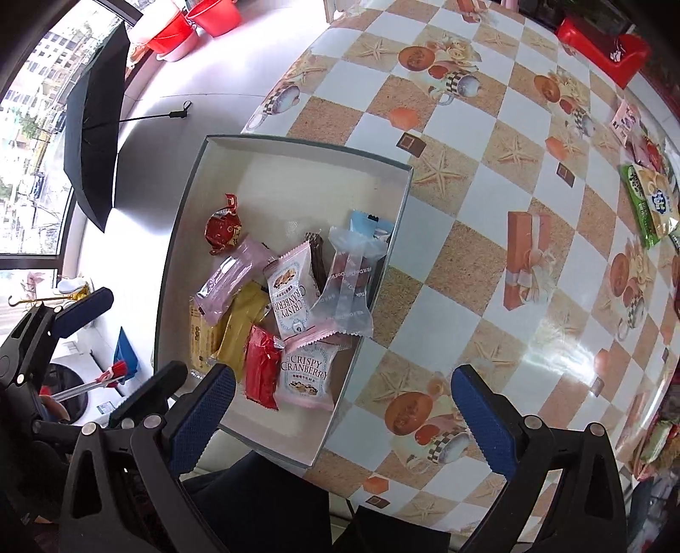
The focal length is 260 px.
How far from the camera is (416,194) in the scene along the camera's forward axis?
21.3 centimetres

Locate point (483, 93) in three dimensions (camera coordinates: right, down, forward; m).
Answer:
(0.149, -0.209, 0.190)

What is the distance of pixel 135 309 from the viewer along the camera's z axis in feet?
3.169

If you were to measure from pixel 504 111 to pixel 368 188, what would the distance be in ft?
0.586

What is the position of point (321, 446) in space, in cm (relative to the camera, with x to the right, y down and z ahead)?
(-1.9, 14.1, 20.8)

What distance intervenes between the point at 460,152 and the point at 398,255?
118 millimetres

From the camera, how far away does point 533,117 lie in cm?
18.1

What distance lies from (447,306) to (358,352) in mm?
86

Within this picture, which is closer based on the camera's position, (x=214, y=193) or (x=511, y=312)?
(x=511, y=312)

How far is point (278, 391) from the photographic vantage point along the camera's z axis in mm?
226

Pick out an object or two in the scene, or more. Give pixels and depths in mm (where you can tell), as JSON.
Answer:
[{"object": "black umbrella", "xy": [98, 141]}, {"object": "red packet", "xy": [223, 227], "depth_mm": 211}, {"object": "shallow white box", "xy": [297, 157], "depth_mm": 222}, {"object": "clear-wrapped snack", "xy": [349, 282]}]

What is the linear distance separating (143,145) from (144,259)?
637 millimetres

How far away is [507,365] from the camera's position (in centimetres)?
20.4

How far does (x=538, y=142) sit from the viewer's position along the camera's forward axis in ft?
0.599

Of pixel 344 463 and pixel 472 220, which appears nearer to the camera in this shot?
pixel 472 220

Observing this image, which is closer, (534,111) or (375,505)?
(534,111)

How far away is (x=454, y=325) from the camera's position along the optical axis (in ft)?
0.697

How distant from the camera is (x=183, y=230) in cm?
22.6
